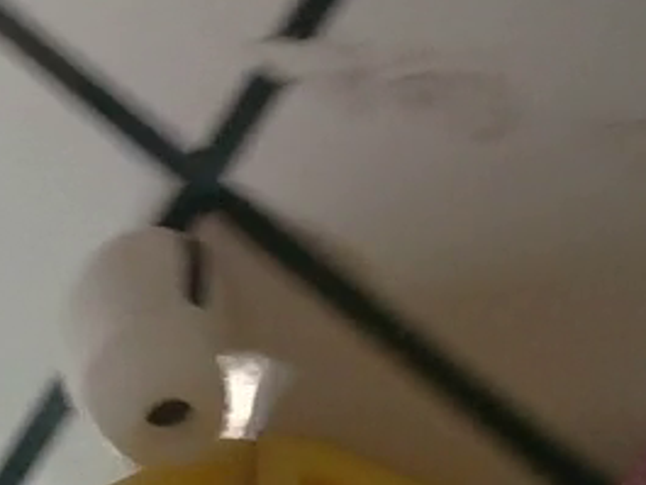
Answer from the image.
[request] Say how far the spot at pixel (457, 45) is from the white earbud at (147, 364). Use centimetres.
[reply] 3.9 cm
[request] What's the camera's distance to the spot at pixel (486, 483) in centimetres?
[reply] 9.1 cm
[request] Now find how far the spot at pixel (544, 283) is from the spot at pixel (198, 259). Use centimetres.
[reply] 3.2 cm
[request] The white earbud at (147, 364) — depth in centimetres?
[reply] 8.5 cm
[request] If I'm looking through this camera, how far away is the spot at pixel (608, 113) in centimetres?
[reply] 8.2 cm
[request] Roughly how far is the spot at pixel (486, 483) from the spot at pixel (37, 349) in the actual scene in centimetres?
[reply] 4.8 cm
